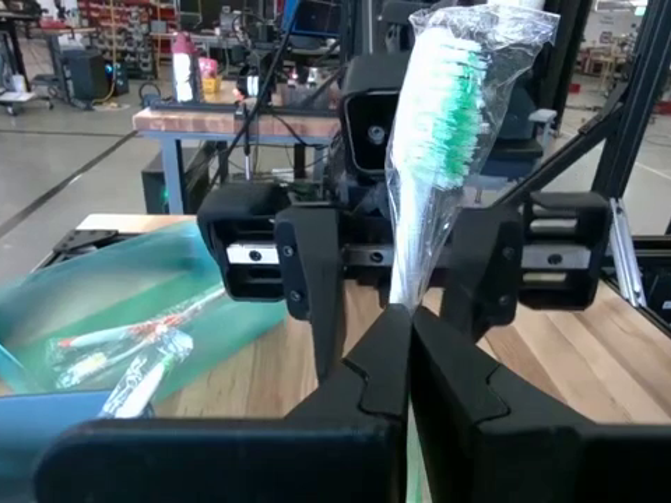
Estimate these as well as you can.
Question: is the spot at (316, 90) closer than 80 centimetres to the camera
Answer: No.

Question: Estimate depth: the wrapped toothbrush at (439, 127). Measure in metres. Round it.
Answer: 0.11 metres.

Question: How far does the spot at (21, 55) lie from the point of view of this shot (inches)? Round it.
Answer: 208 inches.

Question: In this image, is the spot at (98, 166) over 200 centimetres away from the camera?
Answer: Yes.

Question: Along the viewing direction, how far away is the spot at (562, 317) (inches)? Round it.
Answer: 21 inches.

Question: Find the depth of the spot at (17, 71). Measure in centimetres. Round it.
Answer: 521 centimetres.

